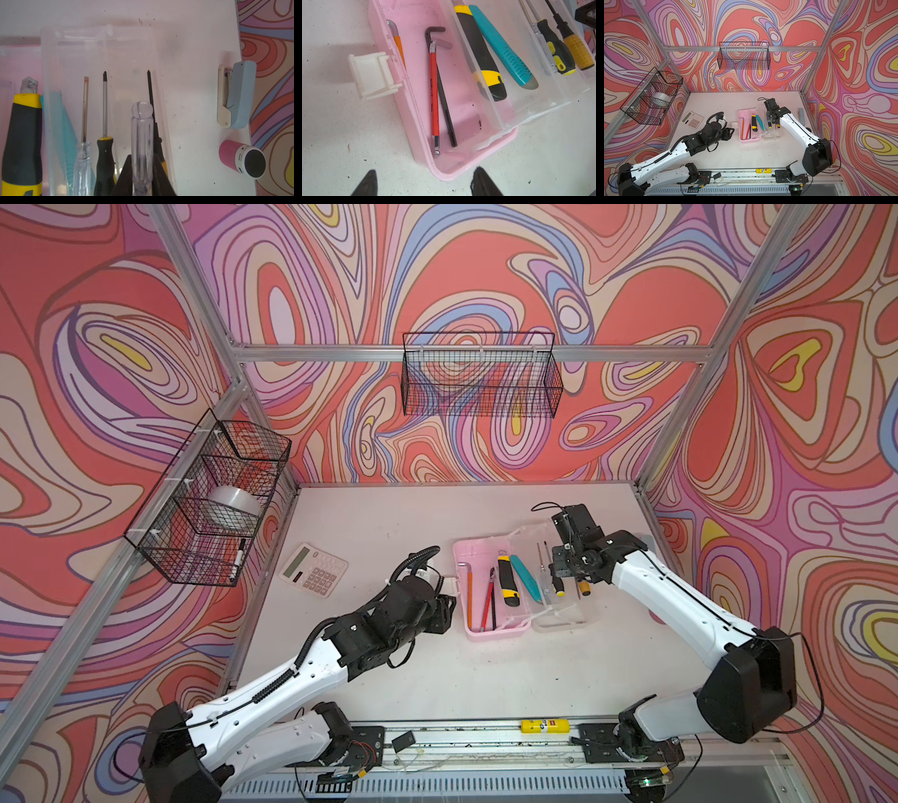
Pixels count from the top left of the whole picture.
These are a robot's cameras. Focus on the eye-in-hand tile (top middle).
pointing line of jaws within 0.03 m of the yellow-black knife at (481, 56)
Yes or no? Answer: No.
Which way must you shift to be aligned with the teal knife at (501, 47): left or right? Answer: Right.
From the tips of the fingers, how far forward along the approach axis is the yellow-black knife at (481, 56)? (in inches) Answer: About 7.0 in.
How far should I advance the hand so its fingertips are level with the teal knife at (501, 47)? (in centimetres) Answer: About 20.9 cm.
